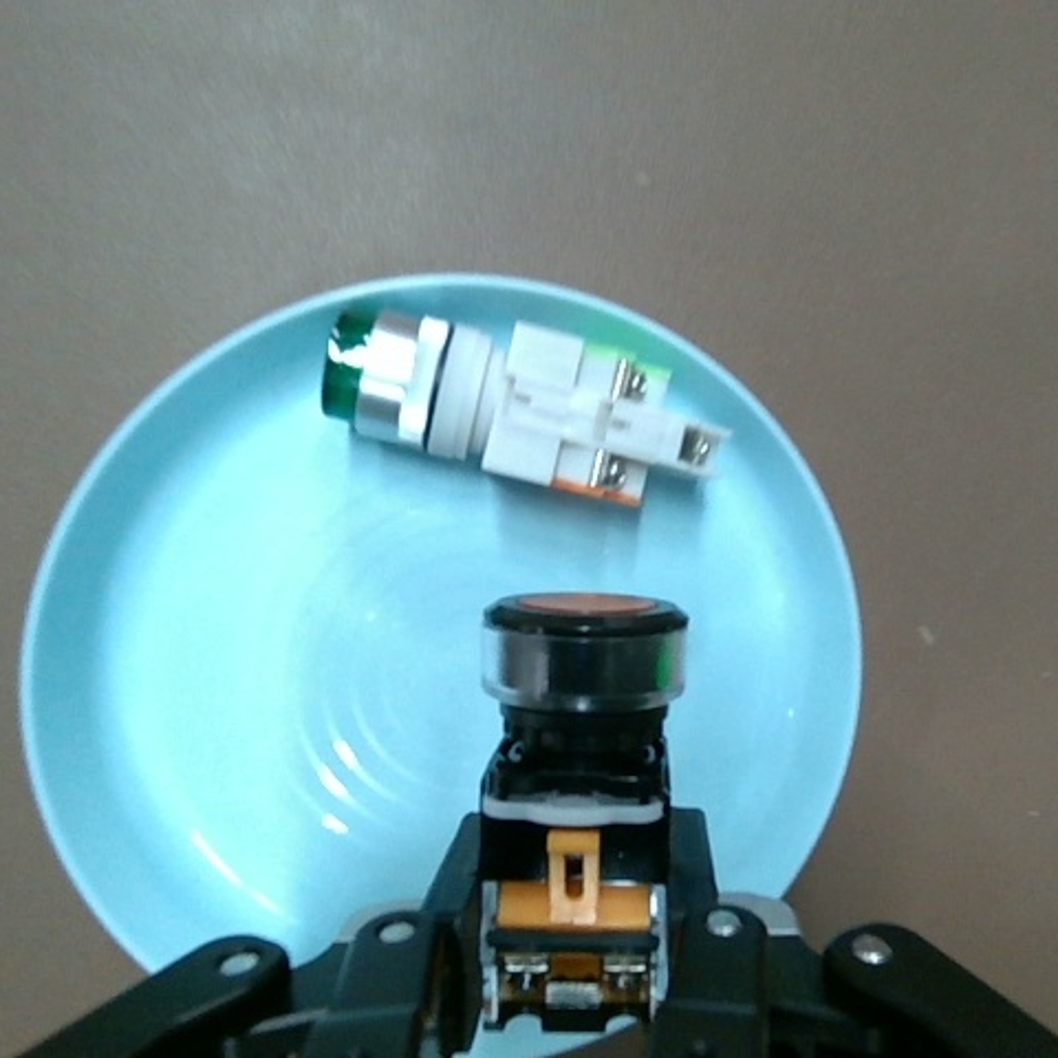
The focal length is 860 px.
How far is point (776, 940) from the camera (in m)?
0.122
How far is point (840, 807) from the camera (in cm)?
23.5
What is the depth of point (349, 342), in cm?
17.0
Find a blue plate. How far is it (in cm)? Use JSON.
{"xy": [261, 726], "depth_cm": 19.9}
